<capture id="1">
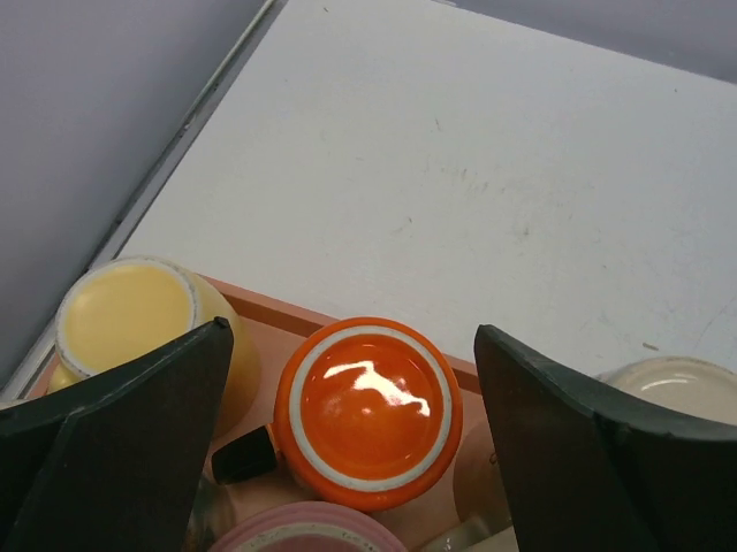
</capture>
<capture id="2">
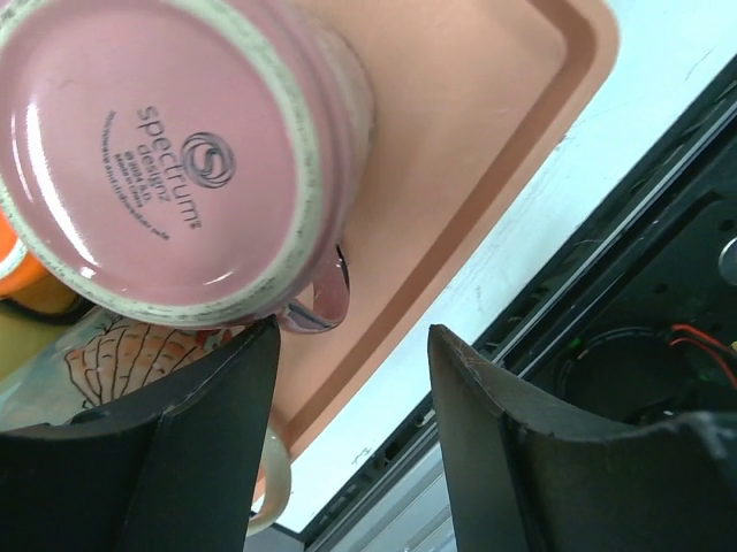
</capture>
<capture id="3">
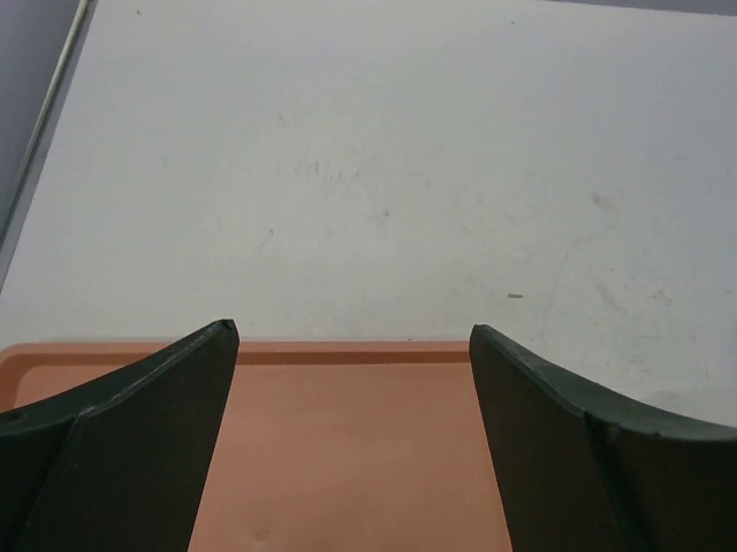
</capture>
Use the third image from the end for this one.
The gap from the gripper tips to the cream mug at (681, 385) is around 4 in.
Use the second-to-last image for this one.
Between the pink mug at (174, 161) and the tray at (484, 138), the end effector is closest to the pink mug.
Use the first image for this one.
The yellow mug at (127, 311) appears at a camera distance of 7 in.
